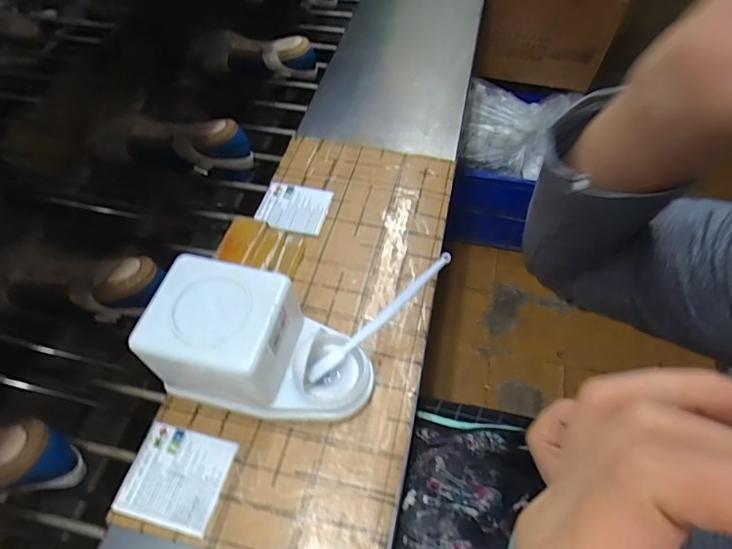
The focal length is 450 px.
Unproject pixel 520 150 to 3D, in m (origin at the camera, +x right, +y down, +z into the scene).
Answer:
(0.420, -0.338, 1.234)

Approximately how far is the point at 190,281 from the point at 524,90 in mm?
1324

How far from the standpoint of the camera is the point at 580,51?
4.370ft

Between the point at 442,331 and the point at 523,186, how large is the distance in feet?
1.583

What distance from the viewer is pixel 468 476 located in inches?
17.32

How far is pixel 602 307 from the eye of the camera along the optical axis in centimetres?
34.4

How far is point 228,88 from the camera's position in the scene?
853mm

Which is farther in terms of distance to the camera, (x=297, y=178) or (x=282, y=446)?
(x=297, y=178)

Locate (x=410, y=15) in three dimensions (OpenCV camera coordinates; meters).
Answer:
(0.084, -0.491, 0.858)

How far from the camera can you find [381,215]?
55.8 centimetres

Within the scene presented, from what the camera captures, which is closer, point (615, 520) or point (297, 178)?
point (615, 520)

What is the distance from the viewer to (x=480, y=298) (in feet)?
4.682

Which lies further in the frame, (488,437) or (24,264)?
(24,264)

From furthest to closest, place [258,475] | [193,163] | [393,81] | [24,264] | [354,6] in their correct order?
1. [354,6]
2. [393,81]
3. [193,163]
4. [24,264]
5. [258,475]

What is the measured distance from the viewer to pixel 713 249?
0.258 meters

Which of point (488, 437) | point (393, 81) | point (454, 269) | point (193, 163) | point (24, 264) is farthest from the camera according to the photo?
point (454, 269)

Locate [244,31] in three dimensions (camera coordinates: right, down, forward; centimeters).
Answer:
(-27.8, -55.9, 104.0)

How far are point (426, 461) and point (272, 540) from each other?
163 mm

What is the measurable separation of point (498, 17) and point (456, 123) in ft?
2.607

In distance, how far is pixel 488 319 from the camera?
4.527ft

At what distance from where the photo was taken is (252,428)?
1.372 ft

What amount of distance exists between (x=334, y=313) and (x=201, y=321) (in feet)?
0.511

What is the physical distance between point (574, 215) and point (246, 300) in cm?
25.6
